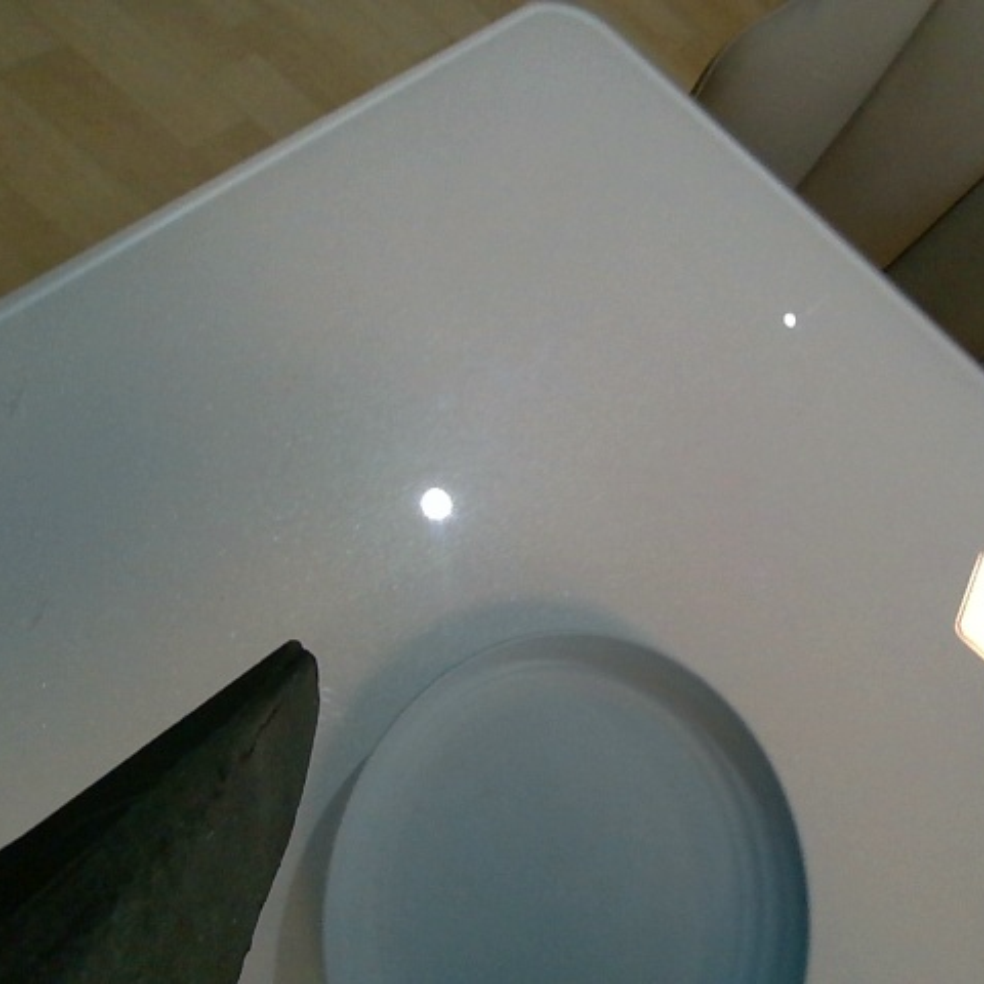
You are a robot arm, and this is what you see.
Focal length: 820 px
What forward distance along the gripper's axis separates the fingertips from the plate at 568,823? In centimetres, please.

14.6 cm

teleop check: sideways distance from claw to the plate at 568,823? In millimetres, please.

11 mm to the left

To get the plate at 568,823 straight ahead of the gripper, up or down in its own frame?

down

